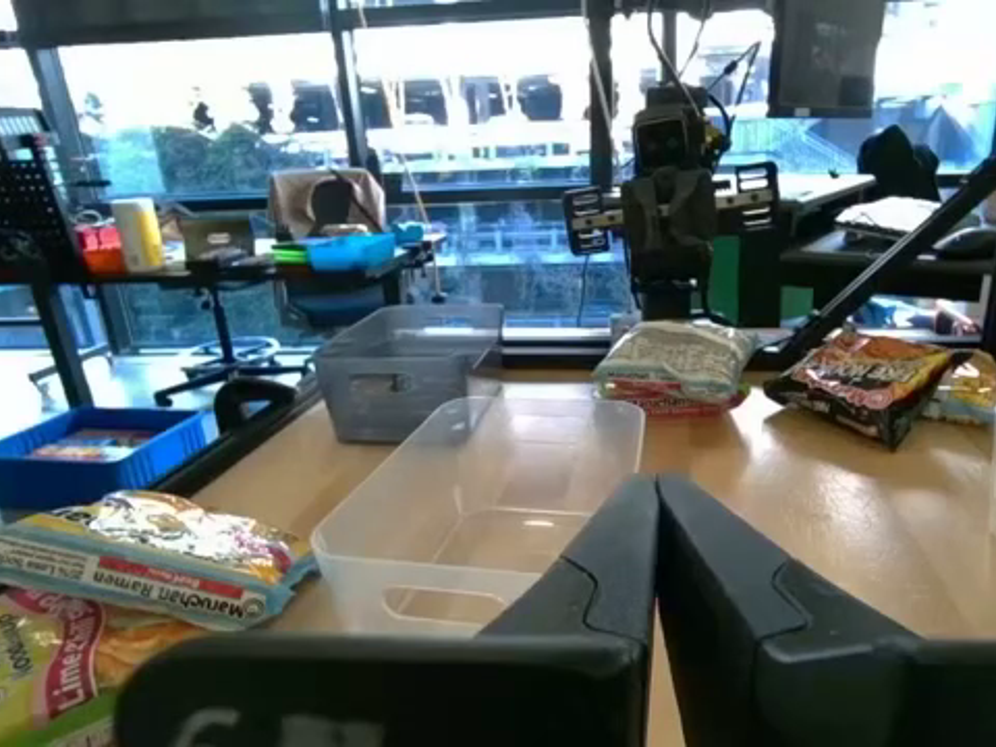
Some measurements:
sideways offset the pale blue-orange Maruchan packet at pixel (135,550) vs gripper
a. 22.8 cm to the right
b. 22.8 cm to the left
b
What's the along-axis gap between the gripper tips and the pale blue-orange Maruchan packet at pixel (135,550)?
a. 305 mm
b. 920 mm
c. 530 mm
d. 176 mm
d
